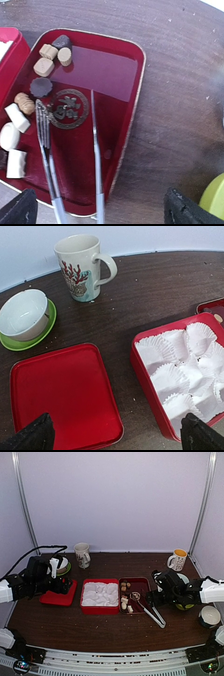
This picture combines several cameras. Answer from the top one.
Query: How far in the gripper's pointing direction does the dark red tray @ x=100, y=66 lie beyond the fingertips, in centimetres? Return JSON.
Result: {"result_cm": 17.3}
